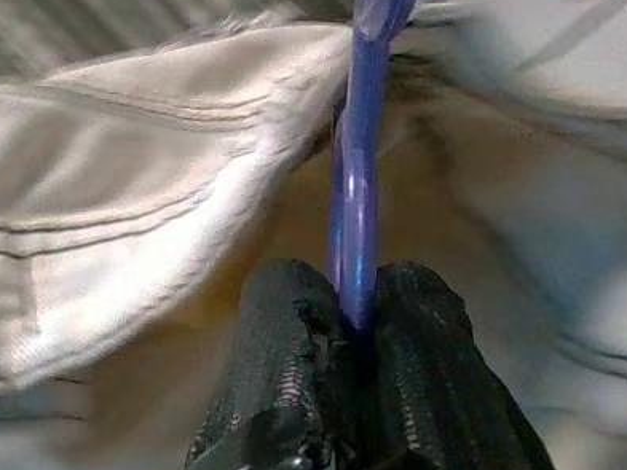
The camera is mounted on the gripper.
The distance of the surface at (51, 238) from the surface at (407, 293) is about 77 mm.
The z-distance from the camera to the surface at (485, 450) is 63 mm.
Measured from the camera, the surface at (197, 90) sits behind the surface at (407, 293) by 74 mm.
